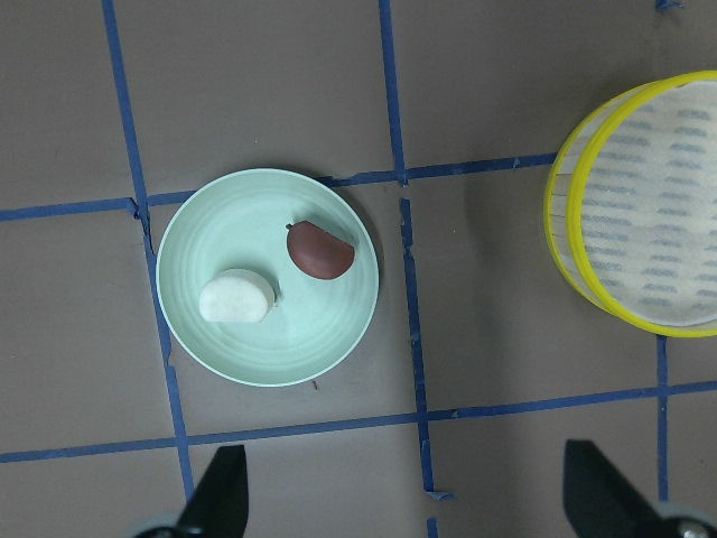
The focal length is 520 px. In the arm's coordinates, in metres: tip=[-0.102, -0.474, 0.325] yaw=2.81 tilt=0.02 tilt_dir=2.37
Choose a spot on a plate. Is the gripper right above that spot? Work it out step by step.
Plate: pixel (230, 226)
Where the gripper would land: (370, 291)
Gap right in the image: about -0.129 m
Gap up in the image: about 0.060 m
Image right, in the arm's axes = (cos(yaw), sin(yaw)) = (cos(2.81), sin(2.81)) = (-0.946, 0.326)
Image up, in the arm's axes = (-sin(yaw), cos(yaw)) = (-0.326, -0.946)
Move = gap right * image right + gap up * image up = -0.129 * (-0.946, 0.326) + 0.060 * (-0.326, -0.946) = (0.102, -0.099) m
Goal = tip + move = (-0.102, -0.474) + (0.102, -0.099) = (0.000, -0.573) m
Length of the move = sqrt(0.102^2 + (-0.099)^2) = 0.142 m
Lined up (within 0.02 m)? 0.142 >= 0.02, so no
